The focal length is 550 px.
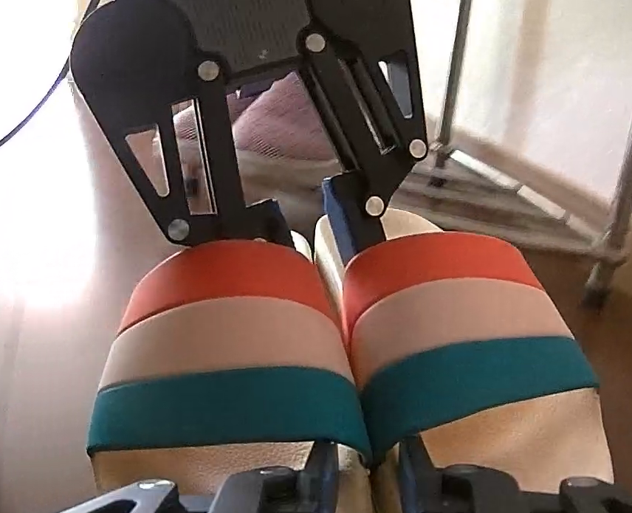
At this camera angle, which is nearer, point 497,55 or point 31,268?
point 31,268

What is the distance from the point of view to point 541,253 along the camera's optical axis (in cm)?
57.0

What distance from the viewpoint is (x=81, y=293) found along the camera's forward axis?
16.64 inches

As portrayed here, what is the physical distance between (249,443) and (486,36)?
0.795 meters

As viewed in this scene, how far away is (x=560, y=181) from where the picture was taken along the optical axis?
2.124ft

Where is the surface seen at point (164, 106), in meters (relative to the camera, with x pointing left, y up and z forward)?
(0.044, 0.044, 0.152)

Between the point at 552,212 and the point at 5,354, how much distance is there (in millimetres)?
601

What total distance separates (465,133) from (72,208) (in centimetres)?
59.0

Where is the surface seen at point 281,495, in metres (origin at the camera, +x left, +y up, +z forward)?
(0.006, -0.040, 0.086)

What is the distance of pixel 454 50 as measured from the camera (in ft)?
2.637

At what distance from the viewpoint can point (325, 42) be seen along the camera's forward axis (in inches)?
6.51

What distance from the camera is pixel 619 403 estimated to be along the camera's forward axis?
13.35 inches

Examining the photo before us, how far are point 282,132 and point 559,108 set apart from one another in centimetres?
37.2

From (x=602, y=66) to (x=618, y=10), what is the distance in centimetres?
7.4

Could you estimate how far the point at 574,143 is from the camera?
619mm

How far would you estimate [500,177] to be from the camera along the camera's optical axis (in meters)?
0.730

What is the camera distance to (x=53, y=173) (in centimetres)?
71.1

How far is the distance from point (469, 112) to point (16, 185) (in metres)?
0.676

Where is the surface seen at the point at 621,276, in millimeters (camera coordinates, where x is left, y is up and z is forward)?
(-323, -15, 519)
